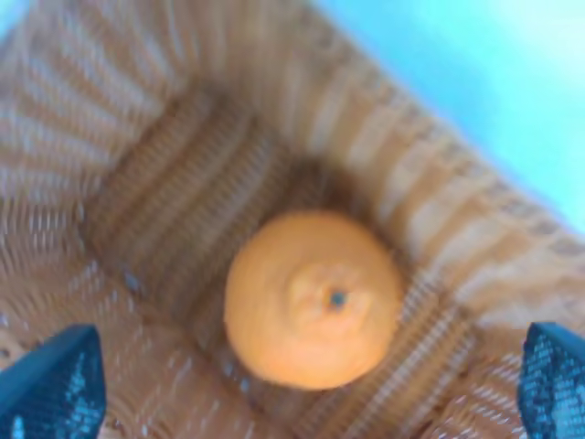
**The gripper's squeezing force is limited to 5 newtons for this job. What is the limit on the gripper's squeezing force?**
The squeezing force is limited to 5 newtons.

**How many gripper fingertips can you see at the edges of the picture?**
Two gripper fingertips are visible, one at each lower side.

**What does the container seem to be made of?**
It seems to be woven from a brown, wicker-like material.

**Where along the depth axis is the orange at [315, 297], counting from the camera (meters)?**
0.246 m

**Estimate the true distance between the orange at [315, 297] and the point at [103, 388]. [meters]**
0.133 m

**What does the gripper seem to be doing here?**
It seems to be either picking a fruit out of a basket or placing it there.

